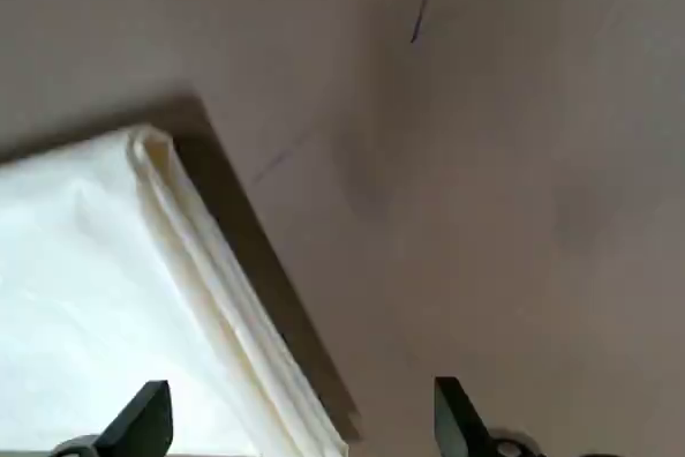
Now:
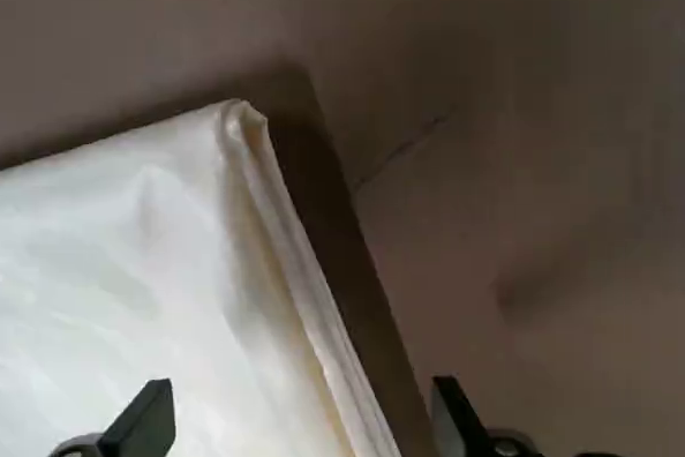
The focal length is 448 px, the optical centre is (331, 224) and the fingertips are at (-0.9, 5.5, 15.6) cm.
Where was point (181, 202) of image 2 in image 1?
[106, 207]
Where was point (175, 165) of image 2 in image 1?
[97, 179]
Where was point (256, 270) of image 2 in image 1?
[171, 259]
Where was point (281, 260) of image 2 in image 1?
[191, 251]
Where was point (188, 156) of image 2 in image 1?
[106, 172]
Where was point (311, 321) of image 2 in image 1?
[221, 294]
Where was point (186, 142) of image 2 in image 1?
[103, 160]
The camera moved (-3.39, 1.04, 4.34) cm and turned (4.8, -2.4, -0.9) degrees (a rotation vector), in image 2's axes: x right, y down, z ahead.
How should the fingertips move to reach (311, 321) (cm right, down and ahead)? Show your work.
Same point in image 1: (221, 294)
Lens distortion: small
Without the rotation = (221, 294) rotated by (-4.8, 2.4, 0.9) degrees = (238, 331)
Disparity in x = 238 − 311 = -73 px
Pixels from centre = 238 − 331 = -93 px
Depth = (focal length × move right − pixels from centre × move ahead) / disparity = (448 × (-3.39) − (-93) × 4.34) / (-73) = (-1518.72 − (-403.62)) / (-73) = -1115.1 / (-73) = 15.3 cm
Right of the camera = (x − centre x) × depth / focal length = (311 − 331) × 15.3 / 448 = -0.7 cm
Down from the camera = (y − centre y) × depth / focal length = (321 − 224) × 15.3 / 448 = 3.3 cm
From the fingertips = (right, down, depth) − fingertips = (-0.7, 3.3, 15.3) − (-0.9, 5.5, 15.6) = (0.2, -2.2, -0.3) cm
Between the fingers? no
